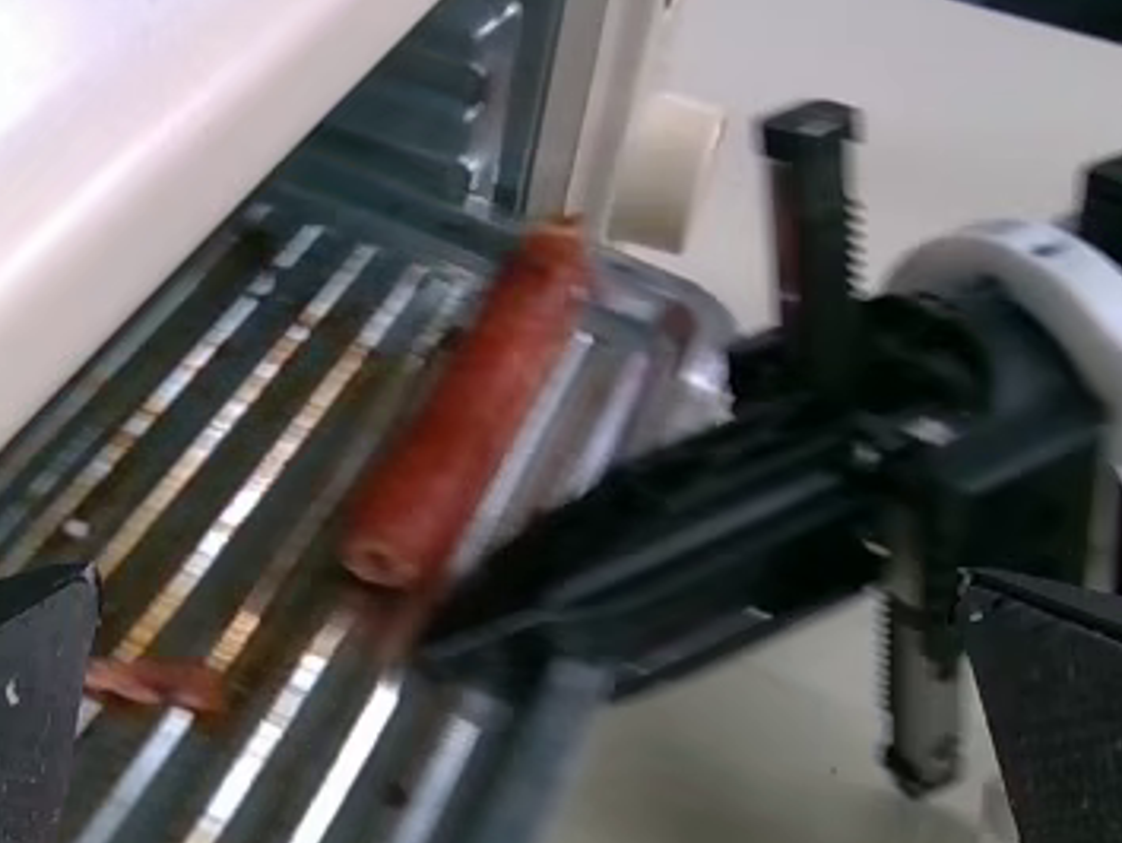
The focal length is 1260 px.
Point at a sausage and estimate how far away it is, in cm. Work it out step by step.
Position in the image: (416, 502)
Edges: (435, 381), (518, 427)
Apparent size = sqrt((518 - 435)^2 + (427 - 381)^2) = 95 px
Actual size: about 1.6 cm
Distance from the camera = focal length * actual size / apparent size = 1260 * 1.6 / 95 = 21.2 cm
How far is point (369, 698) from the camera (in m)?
0.19
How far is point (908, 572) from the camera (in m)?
0.18
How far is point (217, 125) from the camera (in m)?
0.10
